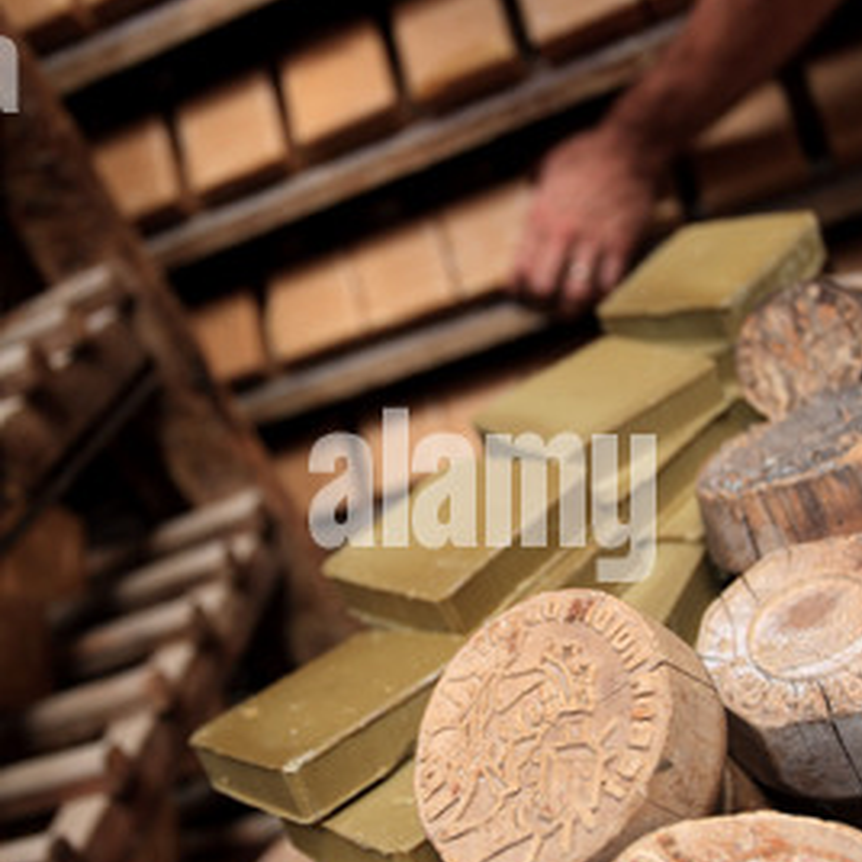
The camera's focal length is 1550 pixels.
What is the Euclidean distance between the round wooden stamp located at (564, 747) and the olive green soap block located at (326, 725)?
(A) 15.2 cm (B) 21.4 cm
(B) 21.4 cm
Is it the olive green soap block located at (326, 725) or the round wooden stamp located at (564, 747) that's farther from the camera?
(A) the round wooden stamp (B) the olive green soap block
(B) the olive green soap block
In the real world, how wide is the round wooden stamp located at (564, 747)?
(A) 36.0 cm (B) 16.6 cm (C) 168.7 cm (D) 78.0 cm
(B) 16.6 cm
